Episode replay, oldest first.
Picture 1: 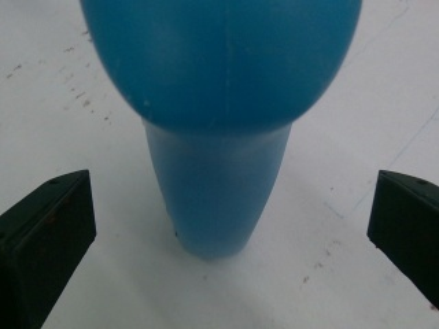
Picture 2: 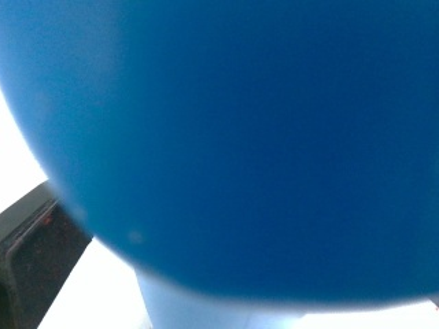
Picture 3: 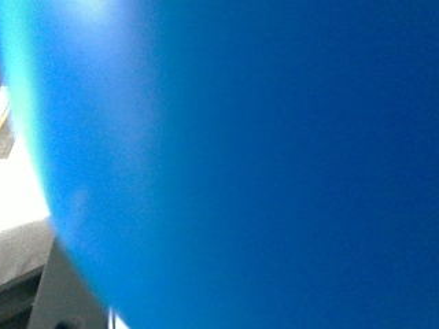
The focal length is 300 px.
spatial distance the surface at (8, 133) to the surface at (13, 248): 145 centimetres
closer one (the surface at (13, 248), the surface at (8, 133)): The surface at (13, 248)
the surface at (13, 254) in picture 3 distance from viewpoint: 32 centimetres
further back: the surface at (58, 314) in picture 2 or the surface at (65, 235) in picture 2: The surface at (58, 314) in picture 2
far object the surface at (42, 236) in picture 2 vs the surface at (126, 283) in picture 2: The surface at (126, 283) in picture 2
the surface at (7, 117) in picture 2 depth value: 22 centimetres
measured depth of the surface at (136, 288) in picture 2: 15 centimetres
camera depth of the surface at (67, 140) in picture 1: 21 centimetres
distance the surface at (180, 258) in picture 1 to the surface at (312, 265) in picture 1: 8 centimetres
